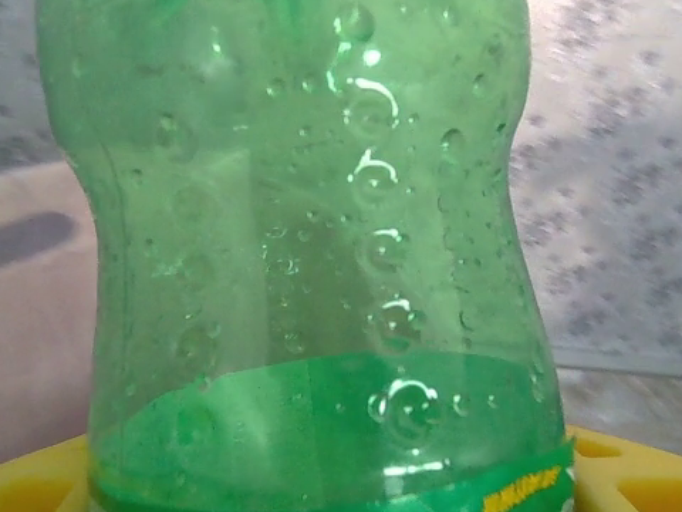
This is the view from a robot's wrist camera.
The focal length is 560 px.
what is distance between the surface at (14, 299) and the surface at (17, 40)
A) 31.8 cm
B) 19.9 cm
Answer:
B
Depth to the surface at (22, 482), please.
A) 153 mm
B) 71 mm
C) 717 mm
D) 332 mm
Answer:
B
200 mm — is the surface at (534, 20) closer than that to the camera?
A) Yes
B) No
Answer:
B
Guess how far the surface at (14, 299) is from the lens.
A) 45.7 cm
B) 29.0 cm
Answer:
B
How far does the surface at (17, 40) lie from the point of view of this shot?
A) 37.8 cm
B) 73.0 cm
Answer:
A
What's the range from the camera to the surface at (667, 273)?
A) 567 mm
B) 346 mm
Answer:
A
